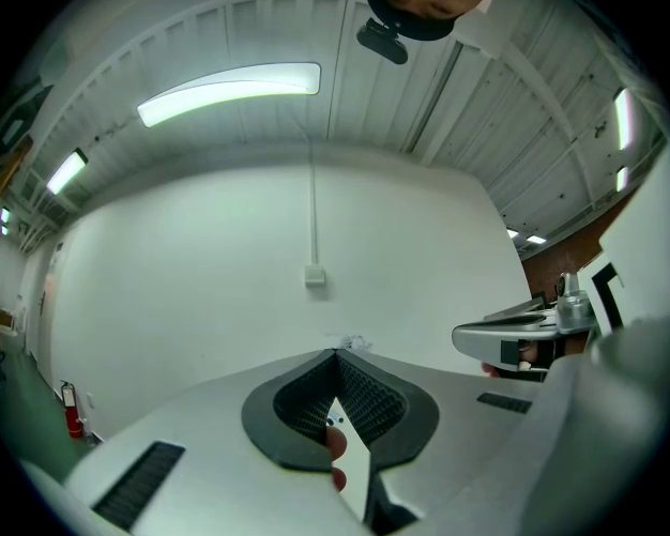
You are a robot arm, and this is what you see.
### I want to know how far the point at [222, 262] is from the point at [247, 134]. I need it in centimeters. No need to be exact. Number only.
120

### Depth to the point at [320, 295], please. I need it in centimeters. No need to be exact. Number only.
72

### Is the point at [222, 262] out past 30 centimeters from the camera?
Yes.

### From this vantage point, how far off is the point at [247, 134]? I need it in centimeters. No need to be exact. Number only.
106

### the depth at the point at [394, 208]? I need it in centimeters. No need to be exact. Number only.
98

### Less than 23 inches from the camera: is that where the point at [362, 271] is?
No.

